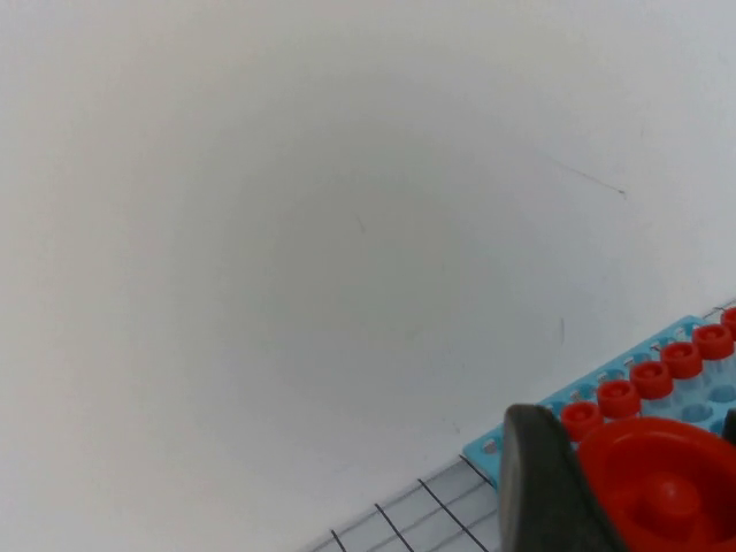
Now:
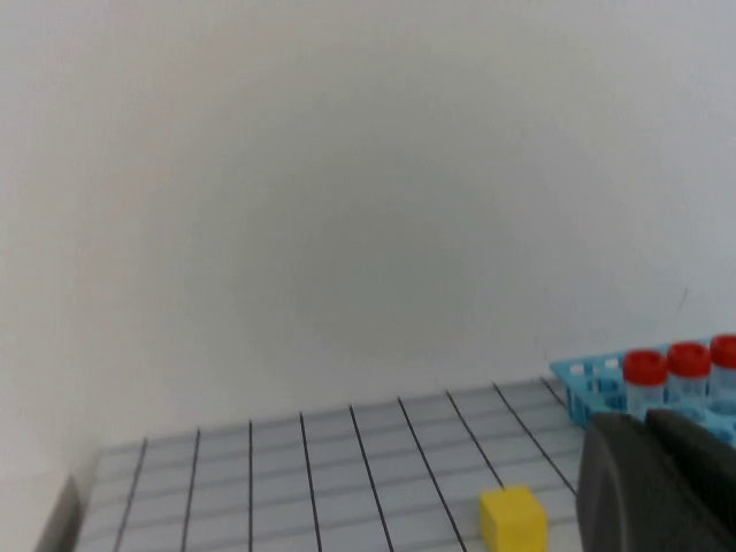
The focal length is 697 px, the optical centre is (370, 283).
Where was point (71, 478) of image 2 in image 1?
out of view
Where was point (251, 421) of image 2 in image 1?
out of view
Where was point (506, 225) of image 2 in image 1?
[379, 329]
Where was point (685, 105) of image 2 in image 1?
[504, 170]
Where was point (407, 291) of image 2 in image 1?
[304, 424]
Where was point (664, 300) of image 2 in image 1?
[547, 348]
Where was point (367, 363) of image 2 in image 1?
[287, 509]
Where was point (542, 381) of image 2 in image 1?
[462, 458]
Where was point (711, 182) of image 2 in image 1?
[550, 230]
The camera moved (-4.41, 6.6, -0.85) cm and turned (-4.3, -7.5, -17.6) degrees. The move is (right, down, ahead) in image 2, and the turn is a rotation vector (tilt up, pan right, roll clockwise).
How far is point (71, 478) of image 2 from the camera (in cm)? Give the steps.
Same point in image 1: out of view, so can't triangulate
Estimated depth ≈ 71.4 cm
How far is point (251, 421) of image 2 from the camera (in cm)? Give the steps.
Same point in image 1: out of view, so can't triangulate
Estimated depth ≈ 72.9 cm
